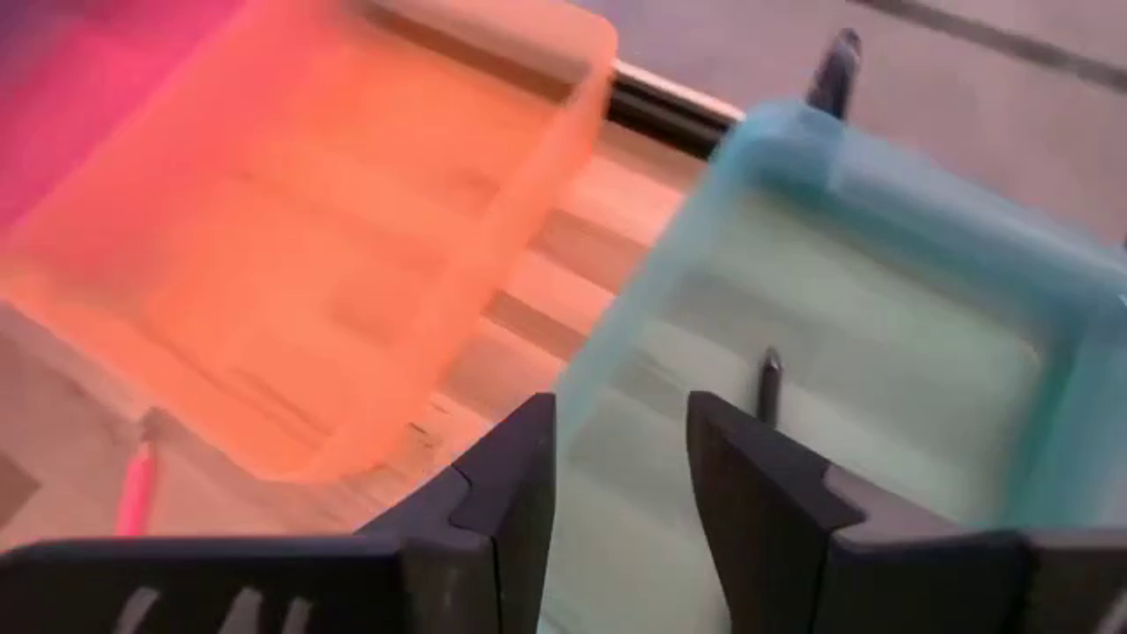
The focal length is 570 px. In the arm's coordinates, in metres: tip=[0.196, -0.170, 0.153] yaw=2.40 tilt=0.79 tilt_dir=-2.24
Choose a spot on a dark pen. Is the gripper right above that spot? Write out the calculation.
Dark pen: at (772, 381)
Spot straight below the gripper: (624, 508)
Offset right in the image ≈ 0.073 m
Offset up in the image ≈ 0.056 m
Image right, in the arm's axes = (cos(yaw), sin(yaw)) = (cos(2.40), sin(2.40)) = (-0.737, 0.675)
Image up, in the arm's axes = (-sin(yaw), cos(yaw)) = (-0.675, -0.737)
Move = offset right × image right + offset up × image up = 0.073 × (-0.737, 0.675) + 0.056 × (-0.675, -0.737) = (-0.092, 0.008) m
Goal = tip + move = (0.196, -0.170) + (-0.092, 0.008) = (0.104, -0.162) m
Length of the move = √((-0.092)² + 0.008²) = 0.092 m
Lined up (within 0.02 m)? 0.092 ≥ 0.02, so no
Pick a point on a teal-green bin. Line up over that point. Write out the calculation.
Teal-green bin: at (918, 245)
Spot straight below the gripper: (624, 508)
Offset right in the image ≈ 0.157 m
Offset up in the image ≈ 0.126 m
Image right, in the arm's axes = (cos(yaw), sin(yaw)) = (cos(2.40), sin(2.40)) = (-0.737, 0.675)
Image up, in the arm's axes = (-sin(yaw), cos(yaw)) = (-0.675, -0.737)
Move = offset right × image right + offset up × image up = 0.157 × (-0.737, 0.675) + 0.126 × (-0.675, -0.737) = (-0.201, 0.013) m
Goal = tip + move = (0.196, -0.170) + (-0.201, 0.013) = (-0.005, -0.157) m
Length of the move = √((-0.201)² + 0.013²) = 0.201 m
Lined up before the move (within 0.02 m)? 0.201 ≥ 0.02, so no
